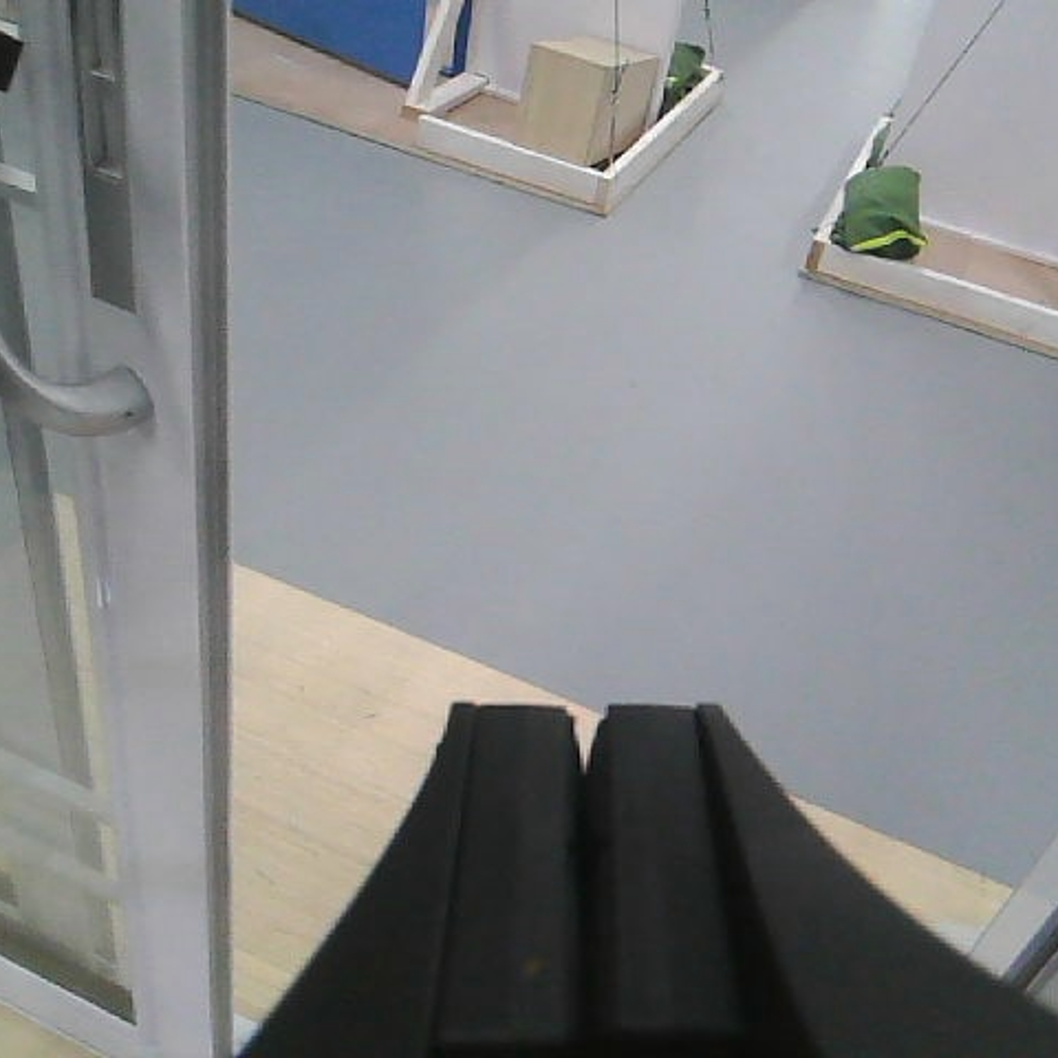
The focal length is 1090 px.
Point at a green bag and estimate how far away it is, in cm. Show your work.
Pixel: (884, 214)
Opposite edges: (842, 203), (920, 217)
Size in pixels = sqrt((920 - 842)**2 + (217 - 203)**2) = 79 px
Actual size ~ 18.9 cm
Depth = focal length * actual size / size in pixels = 1090 * 18.9 / 79 = 260.8 cm
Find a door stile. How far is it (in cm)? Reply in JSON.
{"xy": [175, 554], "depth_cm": 60.7}
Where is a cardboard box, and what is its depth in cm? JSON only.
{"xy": [591, 100], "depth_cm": 267.3}
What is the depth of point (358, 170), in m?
2.667
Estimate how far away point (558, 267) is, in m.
2.450
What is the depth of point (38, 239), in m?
0.497
